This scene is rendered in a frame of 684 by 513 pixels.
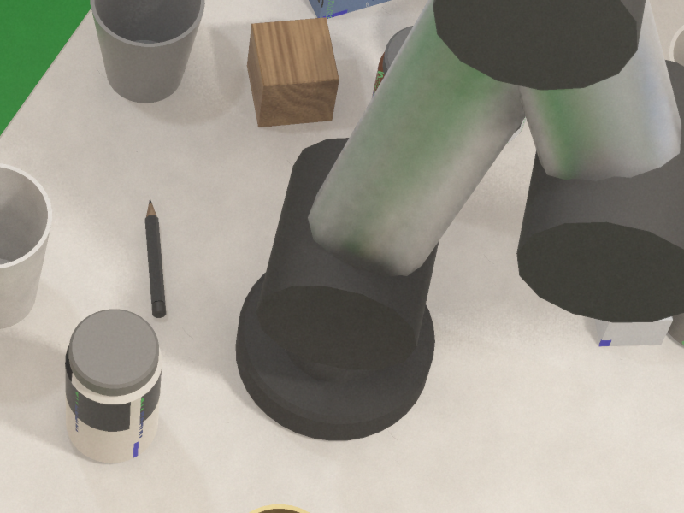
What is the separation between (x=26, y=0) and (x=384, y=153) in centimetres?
123.7

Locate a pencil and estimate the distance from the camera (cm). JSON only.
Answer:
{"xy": [155, 262], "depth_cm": 162.1}

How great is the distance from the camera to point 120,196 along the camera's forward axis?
165.7 cm

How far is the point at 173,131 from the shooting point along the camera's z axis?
168.9 centimetres

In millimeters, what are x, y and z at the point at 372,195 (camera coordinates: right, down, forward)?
(18, -37, 1353)

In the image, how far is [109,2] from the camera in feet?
5.475

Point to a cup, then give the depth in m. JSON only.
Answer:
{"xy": [141, 61], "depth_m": 1.636}

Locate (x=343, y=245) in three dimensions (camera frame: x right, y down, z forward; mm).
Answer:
(1, -7, 1409)

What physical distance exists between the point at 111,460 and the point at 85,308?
12.5 centimetres

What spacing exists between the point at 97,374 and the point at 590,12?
18.64 inches

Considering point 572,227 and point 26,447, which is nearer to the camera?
point 572,227

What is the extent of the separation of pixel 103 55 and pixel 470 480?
41.4 cm

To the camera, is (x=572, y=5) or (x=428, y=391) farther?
(x=428, y=391)

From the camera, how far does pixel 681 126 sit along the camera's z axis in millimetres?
1254

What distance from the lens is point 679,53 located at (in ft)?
5.590

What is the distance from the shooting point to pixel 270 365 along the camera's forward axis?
1.561m

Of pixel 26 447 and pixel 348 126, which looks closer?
pixel 26 447

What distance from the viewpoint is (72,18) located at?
97.41 inches

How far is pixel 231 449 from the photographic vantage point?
156.4 centimetres
